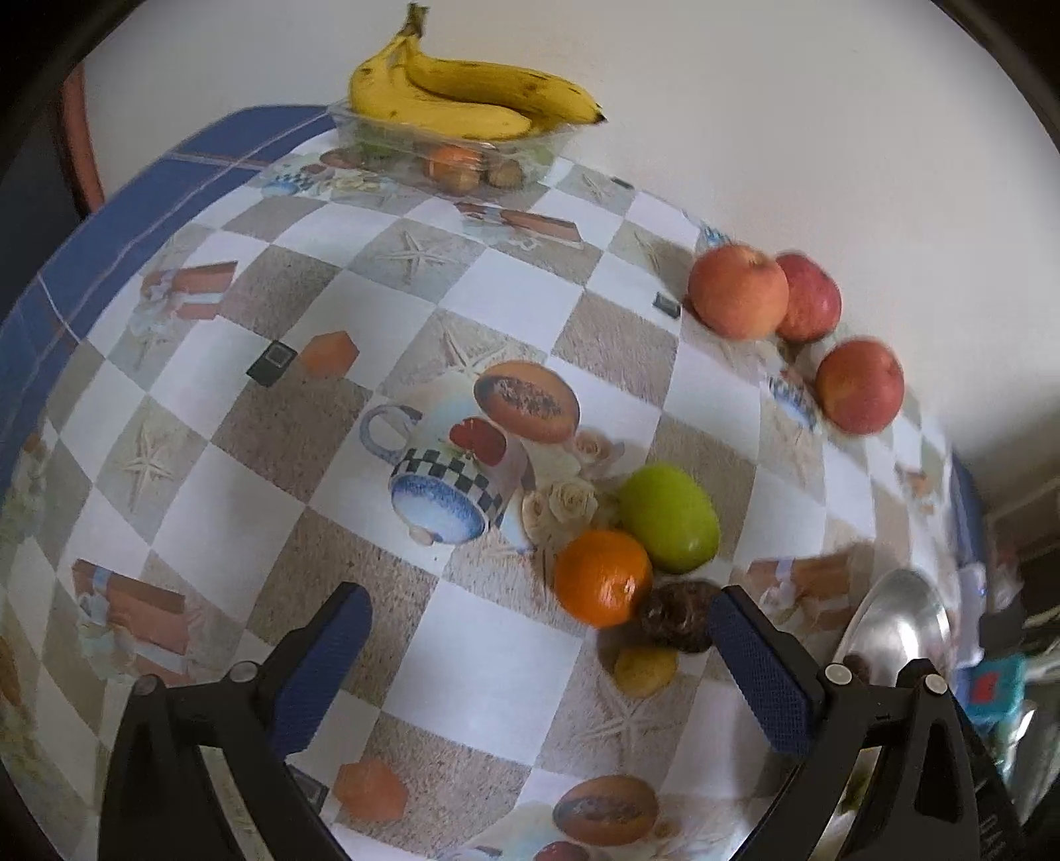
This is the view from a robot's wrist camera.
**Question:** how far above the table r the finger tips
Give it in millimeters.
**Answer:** 35

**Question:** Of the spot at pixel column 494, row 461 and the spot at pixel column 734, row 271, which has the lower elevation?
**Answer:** spot at pixel column 494, row 461

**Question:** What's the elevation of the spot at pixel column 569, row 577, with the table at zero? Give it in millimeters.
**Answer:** 21

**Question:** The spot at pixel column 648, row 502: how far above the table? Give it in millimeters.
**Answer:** 27

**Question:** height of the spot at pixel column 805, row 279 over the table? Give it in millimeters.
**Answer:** 46

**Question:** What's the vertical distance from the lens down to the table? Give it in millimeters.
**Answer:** 166

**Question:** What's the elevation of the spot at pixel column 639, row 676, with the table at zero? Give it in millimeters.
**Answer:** 19

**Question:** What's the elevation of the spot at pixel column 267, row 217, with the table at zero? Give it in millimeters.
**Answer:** 0

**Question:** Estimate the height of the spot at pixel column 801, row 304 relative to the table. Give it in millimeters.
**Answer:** 31

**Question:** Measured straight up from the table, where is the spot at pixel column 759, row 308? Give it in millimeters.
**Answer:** 37

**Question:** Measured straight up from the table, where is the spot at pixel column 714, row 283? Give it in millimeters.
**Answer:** 30

